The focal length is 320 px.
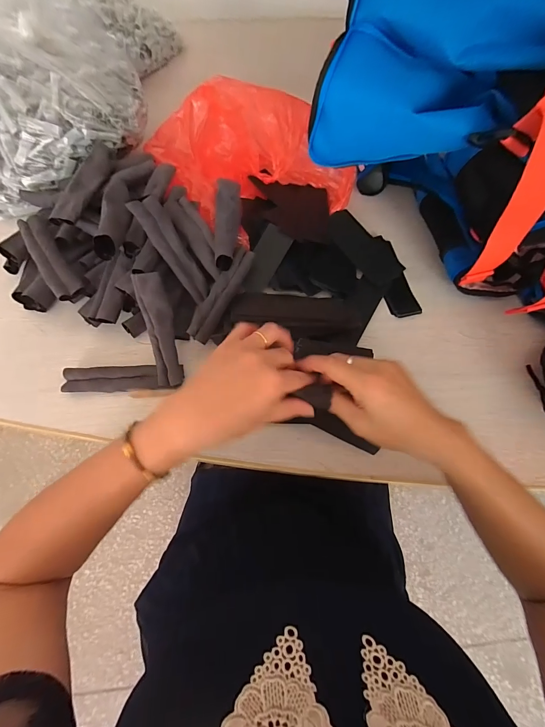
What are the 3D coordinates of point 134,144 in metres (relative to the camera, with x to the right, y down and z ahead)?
(-0.226, -0.360, 0.532)

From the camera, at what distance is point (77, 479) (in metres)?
0.271

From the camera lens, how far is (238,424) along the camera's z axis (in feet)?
0.852

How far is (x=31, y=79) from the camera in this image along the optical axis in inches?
18.16

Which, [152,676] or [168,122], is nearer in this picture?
[152,676]

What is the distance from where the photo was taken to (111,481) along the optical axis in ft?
0.852

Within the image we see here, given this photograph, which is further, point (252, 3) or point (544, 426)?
point (252, 3)

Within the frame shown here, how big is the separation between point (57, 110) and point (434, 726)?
734 millimetres

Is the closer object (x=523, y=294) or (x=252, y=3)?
(x=523, y=294)

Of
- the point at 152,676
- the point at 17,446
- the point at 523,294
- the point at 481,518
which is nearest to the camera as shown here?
the point at 481,518

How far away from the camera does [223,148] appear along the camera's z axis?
1.892 ft

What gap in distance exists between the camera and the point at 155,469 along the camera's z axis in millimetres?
259

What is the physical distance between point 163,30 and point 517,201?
2.701 feet

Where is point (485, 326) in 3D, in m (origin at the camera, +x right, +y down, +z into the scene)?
(0.328, -0.057, 0.498)

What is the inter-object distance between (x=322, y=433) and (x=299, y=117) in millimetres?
486

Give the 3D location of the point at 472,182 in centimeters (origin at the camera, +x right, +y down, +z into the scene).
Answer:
(26.7, -24.2, 43.4)

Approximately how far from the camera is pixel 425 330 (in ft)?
1.643

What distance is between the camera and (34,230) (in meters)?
0.449

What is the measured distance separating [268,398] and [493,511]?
245 millimetres

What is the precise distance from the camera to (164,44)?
70.6cm

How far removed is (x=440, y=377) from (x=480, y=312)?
12.9 cm

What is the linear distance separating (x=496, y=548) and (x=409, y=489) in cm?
88.0

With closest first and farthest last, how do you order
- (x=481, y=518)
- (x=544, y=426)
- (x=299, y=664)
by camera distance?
(x=299, y=664)
(x=481, y=518)
(x=544, y=426)
